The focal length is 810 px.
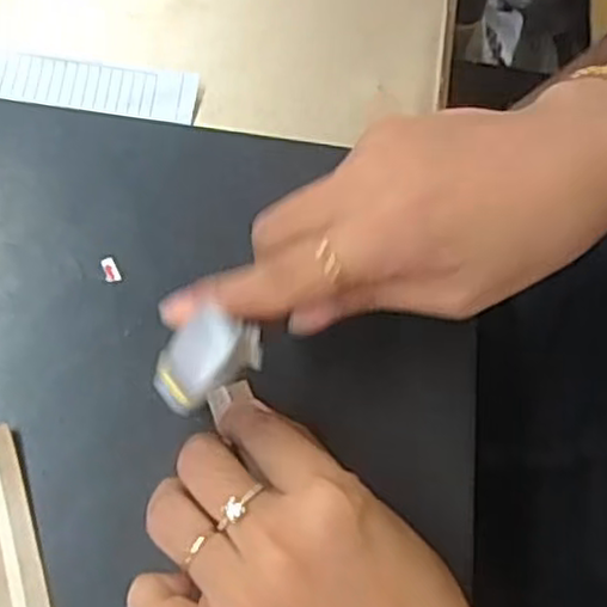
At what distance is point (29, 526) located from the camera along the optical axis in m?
0.315

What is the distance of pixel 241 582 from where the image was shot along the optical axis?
0.263 meters

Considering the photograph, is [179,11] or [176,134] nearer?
[176,134]

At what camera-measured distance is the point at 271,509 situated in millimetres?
268

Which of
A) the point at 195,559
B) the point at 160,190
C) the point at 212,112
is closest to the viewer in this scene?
the point at 195,559

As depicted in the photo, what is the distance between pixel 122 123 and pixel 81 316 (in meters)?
0.094

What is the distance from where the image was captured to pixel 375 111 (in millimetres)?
411

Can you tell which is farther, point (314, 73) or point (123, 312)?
point (314, 73)

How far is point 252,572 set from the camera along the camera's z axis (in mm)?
262

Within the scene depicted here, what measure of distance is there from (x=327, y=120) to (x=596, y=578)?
10.05 inches

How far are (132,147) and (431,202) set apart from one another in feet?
0.534

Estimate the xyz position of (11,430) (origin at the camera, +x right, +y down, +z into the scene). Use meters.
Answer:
(-0.119, 0.051, 0.322)

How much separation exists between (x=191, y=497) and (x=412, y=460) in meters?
0.109

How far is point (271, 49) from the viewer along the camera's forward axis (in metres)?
0.413

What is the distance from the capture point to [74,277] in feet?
1.134

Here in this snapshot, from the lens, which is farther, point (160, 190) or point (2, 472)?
point (160, 190)

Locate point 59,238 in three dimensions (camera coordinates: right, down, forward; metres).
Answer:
(-0.109, -0.030, 0.350)

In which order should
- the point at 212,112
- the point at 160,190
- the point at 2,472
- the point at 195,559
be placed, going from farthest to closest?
the point at 212,112
the point at 160,190
the point at 2,472
the point at 195,559

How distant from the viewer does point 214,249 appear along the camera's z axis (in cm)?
36.0

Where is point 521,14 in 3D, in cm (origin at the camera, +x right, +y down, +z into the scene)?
(28.2, -38.2, 106.7)

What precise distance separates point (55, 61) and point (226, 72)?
0.087m

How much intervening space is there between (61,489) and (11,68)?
20.9 cm

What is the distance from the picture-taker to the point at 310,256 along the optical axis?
27.2 centimetres
